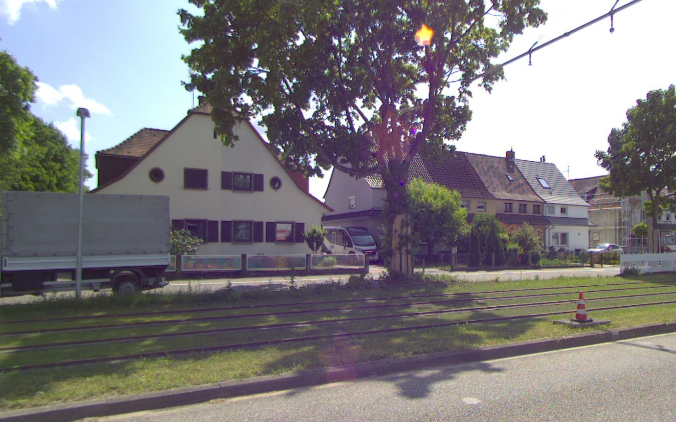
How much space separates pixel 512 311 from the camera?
9851 millimetres

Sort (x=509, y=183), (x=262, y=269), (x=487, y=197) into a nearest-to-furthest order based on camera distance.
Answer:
(x=262, y=269) < (x=487, y=197) < (x=509, y=183)

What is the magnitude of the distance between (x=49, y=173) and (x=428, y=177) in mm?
29948

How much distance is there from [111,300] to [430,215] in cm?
2497

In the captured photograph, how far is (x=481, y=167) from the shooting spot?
4623 cm

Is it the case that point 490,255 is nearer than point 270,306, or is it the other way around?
point 270,306

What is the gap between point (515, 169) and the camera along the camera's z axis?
48248 millimetres

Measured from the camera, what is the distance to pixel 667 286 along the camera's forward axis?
1524cm

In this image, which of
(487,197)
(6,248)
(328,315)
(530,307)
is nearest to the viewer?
(328,315)

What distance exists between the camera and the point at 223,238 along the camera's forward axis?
2860 cm

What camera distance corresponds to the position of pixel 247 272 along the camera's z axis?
23.0 meters

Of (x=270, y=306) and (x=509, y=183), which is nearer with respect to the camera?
(x=270, y=306)

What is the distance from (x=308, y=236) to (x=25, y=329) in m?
20.6

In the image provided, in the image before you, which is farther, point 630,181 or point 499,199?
point 499,199

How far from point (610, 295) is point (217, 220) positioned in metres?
21.4

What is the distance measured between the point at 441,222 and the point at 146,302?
26.0 m

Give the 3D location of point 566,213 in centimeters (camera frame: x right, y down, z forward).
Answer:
(2321, 19, 4700)

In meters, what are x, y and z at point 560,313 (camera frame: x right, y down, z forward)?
(4.62, 2.05, 9.50)

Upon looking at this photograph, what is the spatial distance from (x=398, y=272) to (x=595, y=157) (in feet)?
52.9

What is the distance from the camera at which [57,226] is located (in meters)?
13.1

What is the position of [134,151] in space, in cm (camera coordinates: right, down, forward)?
(-1139, -322, 2874)

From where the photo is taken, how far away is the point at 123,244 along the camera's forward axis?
1361 centimetres

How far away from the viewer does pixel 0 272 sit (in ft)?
42.1
